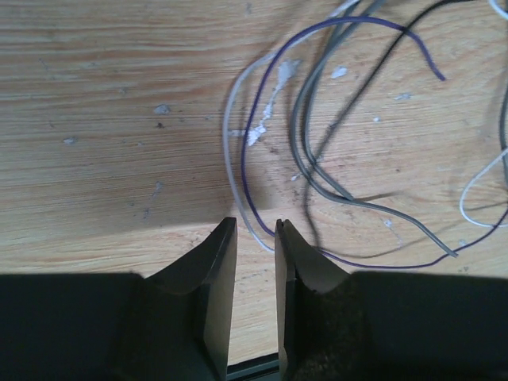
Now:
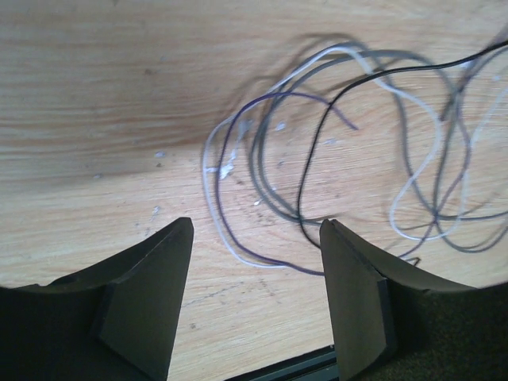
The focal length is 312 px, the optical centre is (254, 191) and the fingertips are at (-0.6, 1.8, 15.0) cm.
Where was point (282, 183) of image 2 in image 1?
[330, 152]
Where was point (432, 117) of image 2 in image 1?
out of view
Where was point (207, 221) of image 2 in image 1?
[227, 200]
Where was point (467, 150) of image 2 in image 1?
out of view
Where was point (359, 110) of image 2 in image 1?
[454, 51]
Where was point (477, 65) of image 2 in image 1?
out of view
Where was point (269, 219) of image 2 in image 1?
[307, 198]
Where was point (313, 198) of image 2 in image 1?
[368, 172]
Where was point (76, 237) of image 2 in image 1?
[50, 221]
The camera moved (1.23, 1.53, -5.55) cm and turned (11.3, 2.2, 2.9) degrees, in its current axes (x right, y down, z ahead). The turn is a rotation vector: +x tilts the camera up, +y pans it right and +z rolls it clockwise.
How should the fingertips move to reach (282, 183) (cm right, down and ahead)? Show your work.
Match in image 1: (330, 152)
Lens distortion: small
With the camera's turn undone = (330, 152) rotated by (-11.3, -2.2, -2.9) degrees = (316, 210)
Shift in x = 316 - 282 = 34 px
Pixels from centre = 316 - 254 = 62 px
Depth = (focal length * move right - pixels from centre * move ahead) / shift = (312 * 1.23 - 62 * (-5.55)) / 34 = (383.76 - (-344.1)) / 34 = 727.86 / 34 = 21.4 cm
Right of the camera = (x - centre x) * depth / focal length = (282 - 254) * 21.4 / 312 = 1.9 cm
Down from the camera = (y - centre y) * depth / focal length = (183 - 191) * 21.4 / 312 = -0.5 cm
From the fingertips = (right, down, depth) - fingertips = (1.9, -0.5, 21.4) - (-0.6, 1.8, 15.0) = (2.5, -2.3, 6.4) cm
Would the fingertips close on that exact spot? no
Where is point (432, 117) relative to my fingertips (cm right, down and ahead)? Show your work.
Match in image 1: out of view, so can't triangulate
Depth ≈ 23.6 cm
Right of the camera ≈ 13.7 cm
Down from the camera ≈ -5.6 cm
From the fingertips = (right, down, depth) - fingertips = (13.7, -5.6, 23.6) - (-0.6, 1.8, 15.0) = (14.3, -7.4, 8.6) cm
Would the fingertips close on that exact spot? no
